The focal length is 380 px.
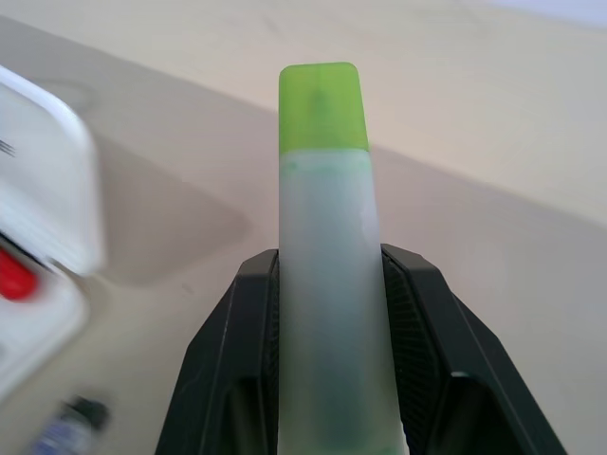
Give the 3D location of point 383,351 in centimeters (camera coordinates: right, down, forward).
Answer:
(1.8, 2.6, 7.8)

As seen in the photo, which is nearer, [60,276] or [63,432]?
[63,432]

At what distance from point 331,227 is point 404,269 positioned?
0.068 ft

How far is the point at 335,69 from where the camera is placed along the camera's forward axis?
108mm

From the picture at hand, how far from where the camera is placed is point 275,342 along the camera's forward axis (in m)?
0.071

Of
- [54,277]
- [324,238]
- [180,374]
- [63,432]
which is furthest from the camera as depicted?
[54,277]

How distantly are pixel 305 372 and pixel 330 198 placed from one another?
40 mm

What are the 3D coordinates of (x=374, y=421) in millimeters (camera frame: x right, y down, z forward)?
(15, 39, 73)

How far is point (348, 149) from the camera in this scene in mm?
97

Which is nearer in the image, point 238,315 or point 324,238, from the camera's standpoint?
point 238,315

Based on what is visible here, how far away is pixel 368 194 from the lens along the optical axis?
94 mm

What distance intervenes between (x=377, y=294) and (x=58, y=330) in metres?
0.179

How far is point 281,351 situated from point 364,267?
0.085 feet

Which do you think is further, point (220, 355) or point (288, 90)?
point (288, 90)

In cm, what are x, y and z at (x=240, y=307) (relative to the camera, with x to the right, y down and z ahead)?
(-1.1, 1.5, 6.8)

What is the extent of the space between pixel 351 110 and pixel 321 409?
0.244 ft

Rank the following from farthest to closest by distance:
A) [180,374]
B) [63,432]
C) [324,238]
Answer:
[63,432]
[324,238]
[180,374]

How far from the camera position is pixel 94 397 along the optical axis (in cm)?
17.1

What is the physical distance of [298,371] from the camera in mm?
78

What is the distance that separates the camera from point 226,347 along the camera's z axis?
6.1 cm

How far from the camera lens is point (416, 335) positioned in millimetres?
65

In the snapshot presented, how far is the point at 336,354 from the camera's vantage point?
77 millimetres

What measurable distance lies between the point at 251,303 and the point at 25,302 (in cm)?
19.0
